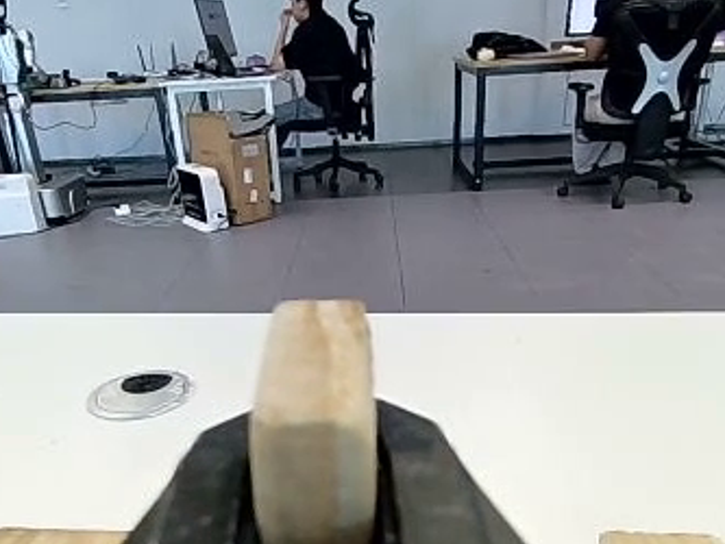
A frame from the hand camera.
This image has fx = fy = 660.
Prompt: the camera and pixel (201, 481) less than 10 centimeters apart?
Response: Yes.

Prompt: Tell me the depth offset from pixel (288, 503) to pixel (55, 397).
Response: 29.0 centimeters.

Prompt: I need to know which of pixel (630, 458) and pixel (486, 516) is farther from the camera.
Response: Pixel (630, 458).

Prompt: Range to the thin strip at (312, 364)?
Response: 7.4 centimeters.

